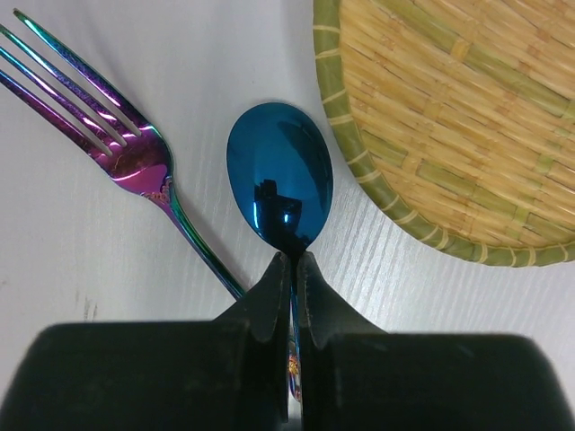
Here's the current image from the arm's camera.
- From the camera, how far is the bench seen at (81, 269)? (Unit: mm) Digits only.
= 147
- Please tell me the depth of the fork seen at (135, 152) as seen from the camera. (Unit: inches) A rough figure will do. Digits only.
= 5
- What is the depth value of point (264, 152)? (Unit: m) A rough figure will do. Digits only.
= 0.13
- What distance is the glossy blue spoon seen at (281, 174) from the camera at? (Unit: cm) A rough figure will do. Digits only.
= 13
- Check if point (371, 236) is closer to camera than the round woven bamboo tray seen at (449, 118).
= No
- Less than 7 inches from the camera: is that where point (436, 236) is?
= Yes
